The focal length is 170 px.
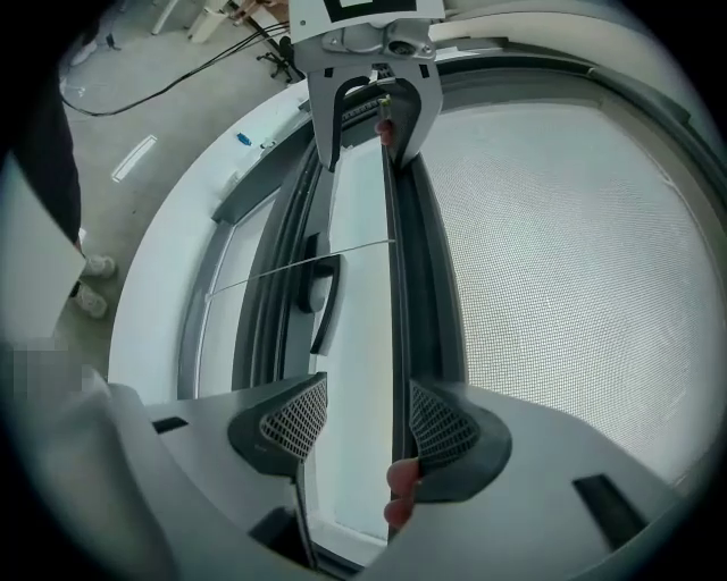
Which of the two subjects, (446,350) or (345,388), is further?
(345,388)

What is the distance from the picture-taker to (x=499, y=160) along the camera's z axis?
7.19 inches

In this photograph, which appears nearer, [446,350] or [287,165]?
[446,350]

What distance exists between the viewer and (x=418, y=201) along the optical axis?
121 millimetres

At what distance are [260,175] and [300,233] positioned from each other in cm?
48.7

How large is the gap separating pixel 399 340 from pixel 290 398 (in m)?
0.066

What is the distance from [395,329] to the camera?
0.102 m

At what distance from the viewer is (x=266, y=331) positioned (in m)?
0.181

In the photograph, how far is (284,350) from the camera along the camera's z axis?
0.605 ft

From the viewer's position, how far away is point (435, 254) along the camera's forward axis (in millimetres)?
105

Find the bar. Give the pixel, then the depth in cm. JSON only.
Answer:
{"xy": [398, 284], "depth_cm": 10.8}

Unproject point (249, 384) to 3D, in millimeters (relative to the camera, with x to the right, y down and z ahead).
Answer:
(-127, 100, 150)

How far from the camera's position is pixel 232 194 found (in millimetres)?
527

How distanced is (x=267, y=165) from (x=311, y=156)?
0.302 m

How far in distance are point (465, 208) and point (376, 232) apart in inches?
4.90

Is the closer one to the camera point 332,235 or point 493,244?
point 493,244

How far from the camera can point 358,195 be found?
290 mm

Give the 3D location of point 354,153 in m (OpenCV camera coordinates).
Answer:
(-0.030, -0.344, 0.361)
